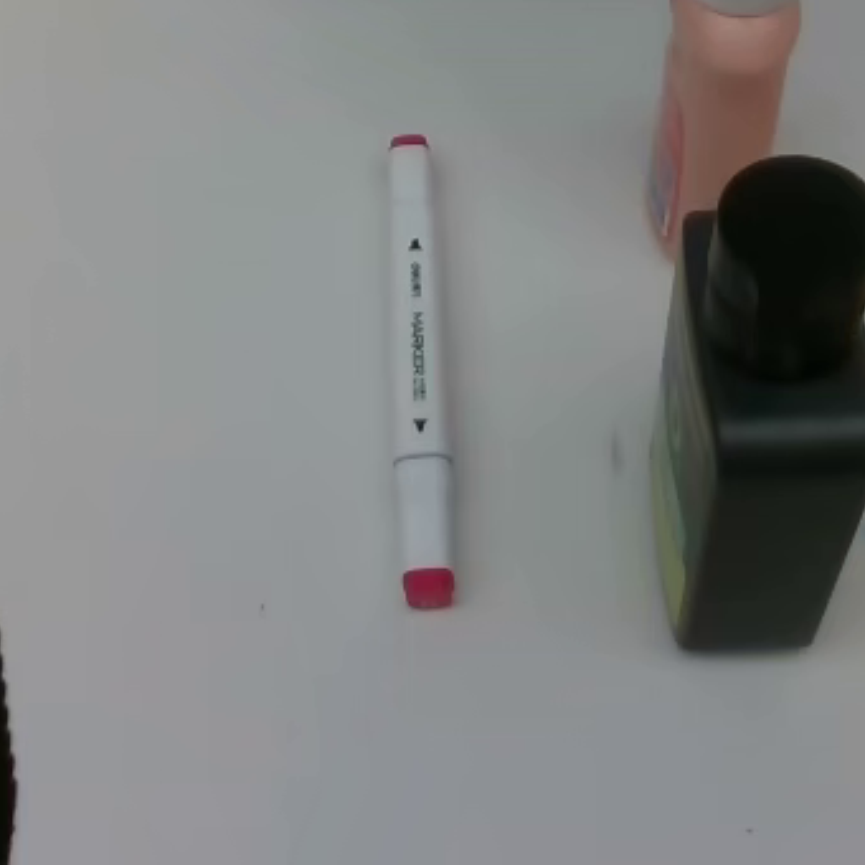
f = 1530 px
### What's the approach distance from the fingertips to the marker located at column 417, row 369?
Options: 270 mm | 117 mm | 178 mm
270 mm

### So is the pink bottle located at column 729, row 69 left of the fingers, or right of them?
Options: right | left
right

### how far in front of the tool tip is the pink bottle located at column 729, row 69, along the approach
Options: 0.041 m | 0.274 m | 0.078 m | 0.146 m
0.274 m

